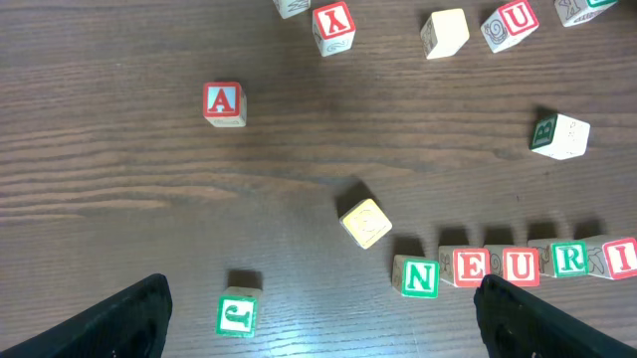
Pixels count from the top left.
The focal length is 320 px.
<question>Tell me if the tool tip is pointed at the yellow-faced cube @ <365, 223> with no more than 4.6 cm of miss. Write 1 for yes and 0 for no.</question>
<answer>0</answer>
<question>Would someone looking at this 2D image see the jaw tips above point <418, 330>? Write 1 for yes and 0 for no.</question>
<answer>1</answer>
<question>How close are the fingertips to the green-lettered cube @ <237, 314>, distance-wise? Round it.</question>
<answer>18 cm</answer>
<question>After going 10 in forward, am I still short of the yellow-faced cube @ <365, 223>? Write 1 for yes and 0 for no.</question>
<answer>0</answer>
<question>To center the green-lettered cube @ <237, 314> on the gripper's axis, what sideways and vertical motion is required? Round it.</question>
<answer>left by 6 cm, then down by 13 cm</answer>
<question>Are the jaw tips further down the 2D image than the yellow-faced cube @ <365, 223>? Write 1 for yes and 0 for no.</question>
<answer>1</answer>
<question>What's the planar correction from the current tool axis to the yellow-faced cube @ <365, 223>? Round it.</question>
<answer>right by 4 cm, then down by 7 cm</answer>
